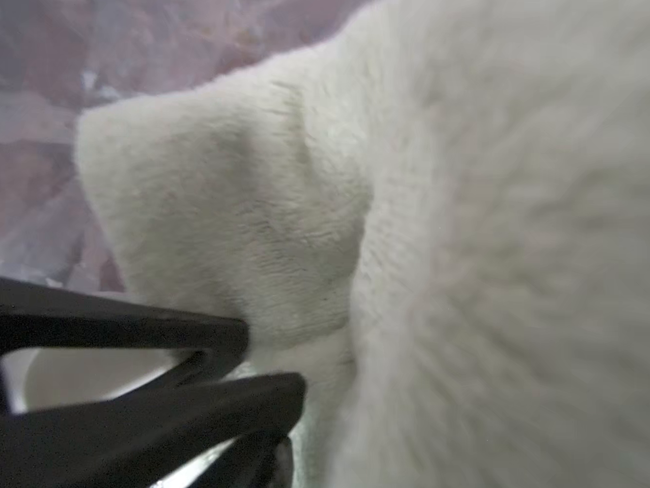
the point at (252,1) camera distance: 13 cm
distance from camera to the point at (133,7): 13 cm
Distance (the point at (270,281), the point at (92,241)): 8 cm
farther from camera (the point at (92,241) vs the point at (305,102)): The point at (92,241)
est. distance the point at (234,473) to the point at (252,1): 14 cm
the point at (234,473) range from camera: 7 cm
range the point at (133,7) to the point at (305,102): 8 cm
